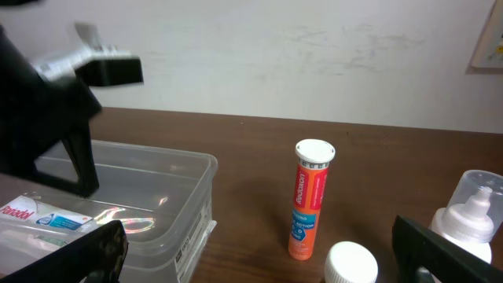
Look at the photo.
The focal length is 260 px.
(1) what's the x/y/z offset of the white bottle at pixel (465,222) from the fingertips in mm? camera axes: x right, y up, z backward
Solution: [155, -24, -86]
